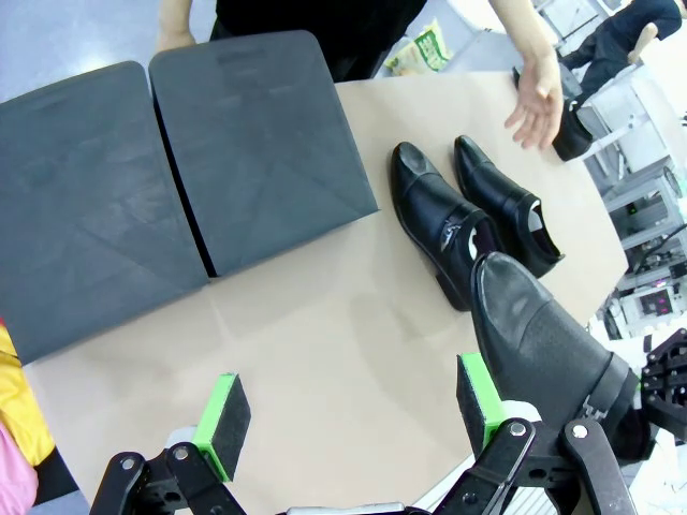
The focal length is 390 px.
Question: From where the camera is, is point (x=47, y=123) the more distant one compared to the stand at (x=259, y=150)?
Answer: No

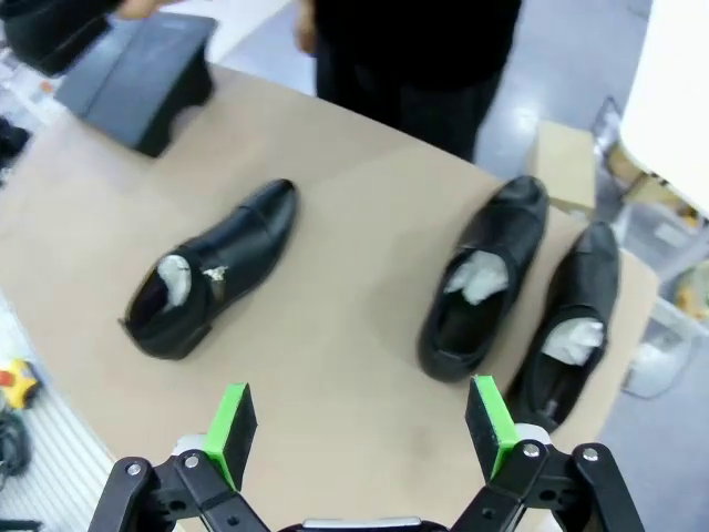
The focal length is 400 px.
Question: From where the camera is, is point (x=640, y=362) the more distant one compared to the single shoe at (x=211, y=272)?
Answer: Yes

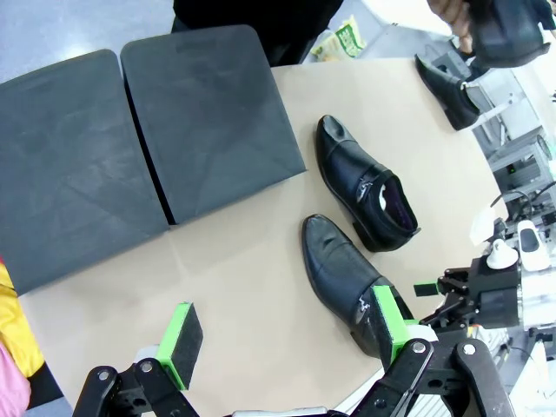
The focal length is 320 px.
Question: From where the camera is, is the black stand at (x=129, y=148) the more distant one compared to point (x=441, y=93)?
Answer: No

